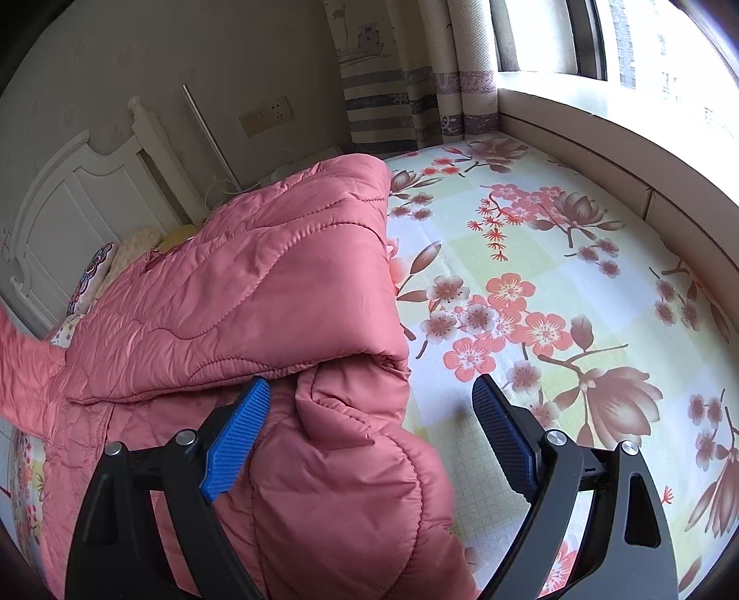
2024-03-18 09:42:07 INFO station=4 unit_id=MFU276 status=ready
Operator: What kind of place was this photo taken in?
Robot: A bedroom, beside a window
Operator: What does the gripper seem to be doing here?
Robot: Folding a piece of clothing
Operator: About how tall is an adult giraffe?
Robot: Around 4.5 to 5.5 metres
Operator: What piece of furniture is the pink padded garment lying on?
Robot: Bed
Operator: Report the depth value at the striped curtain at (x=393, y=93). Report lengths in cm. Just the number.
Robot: 52.6
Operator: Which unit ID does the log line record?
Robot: The unit ID in the log line is MFU276.
